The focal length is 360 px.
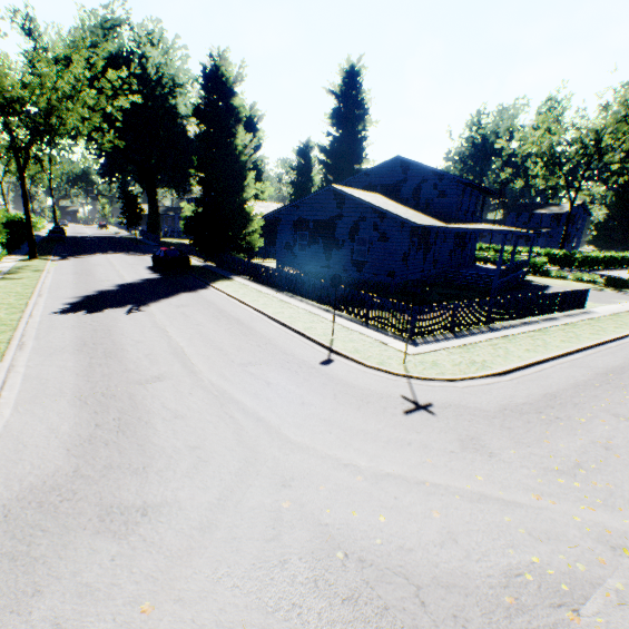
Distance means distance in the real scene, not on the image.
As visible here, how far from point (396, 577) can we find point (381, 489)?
1.48 m

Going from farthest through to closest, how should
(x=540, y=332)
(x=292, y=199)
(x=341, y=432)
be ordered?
(x=292, y=199)
(x=540, y=332)
(x=341, y=432)

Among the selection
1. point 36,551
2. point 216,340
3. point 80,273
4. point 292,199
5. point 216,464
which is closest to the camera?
point 36,551

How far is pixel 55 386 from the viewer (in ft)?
26.9

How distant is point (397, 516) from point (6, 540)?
5.17 metres

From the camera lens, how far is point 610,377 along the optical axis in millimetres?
11336

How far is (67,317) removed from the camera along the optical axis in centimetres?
1363

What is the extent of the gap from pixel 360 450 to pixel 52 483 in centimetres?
506

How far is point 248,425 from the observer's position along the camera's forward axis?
7.18 meters

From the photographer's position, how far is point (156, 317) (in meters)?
14.4

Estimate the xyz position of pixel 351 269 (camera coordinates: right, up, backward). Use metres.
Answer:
(2.48, 3.07, -24.84)

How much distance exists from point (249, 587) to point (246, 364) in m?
6.66

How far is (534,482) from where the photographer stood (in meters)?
6.18

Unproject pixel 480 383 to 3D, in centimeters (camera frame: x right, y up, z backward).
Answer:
(461, -193, -1013)

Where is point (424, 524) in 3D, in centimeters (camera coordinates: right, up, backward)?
(156, -300, -508)

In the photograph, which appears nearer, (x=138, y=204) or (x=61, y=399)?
(x=61, y=399)

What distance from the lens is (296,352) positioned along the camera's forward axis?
11.6 m

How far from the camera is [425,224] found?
22060 millimetres

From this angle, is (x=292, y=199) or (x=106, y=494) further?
(x=292, y=199)

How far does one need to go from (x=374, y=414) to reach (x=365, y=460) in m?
1.71

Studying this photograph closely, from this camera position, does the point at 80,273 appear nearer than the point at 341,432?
No

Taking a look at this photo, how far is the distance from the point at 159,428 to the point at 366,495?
4.13m

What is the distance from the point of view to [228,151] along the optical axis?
89.0 feet
